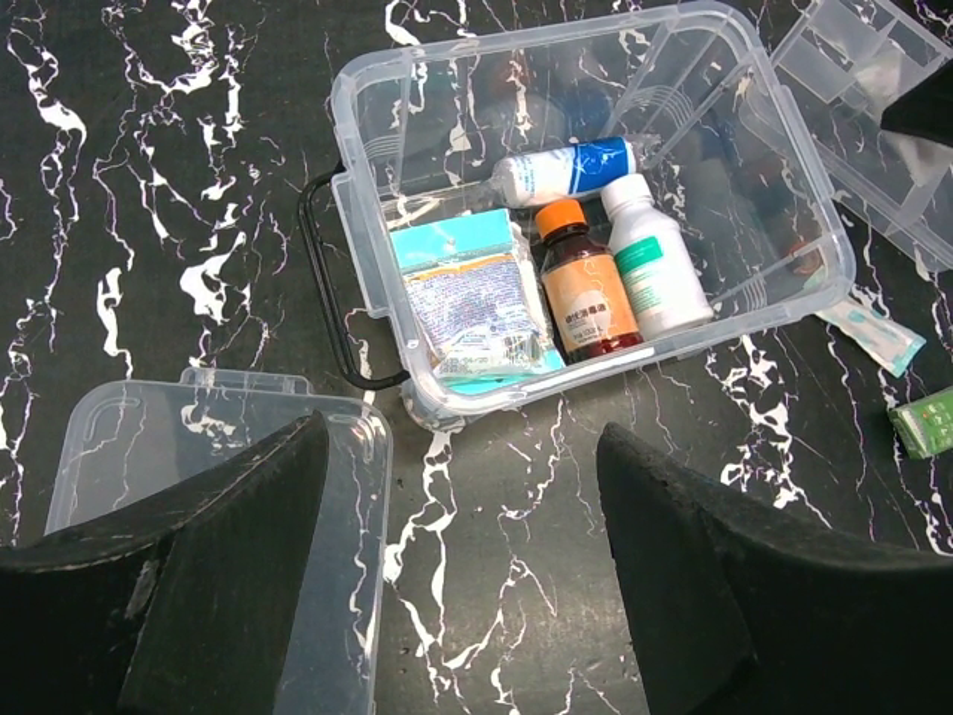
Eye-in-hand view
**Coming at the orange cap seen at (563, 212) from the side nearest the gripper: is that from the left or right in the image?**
left

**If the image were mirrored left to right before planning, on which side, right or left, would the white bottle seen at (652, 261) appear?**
left

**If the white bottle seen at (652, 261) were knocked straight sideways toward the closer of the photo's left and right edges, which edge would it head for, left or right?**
right

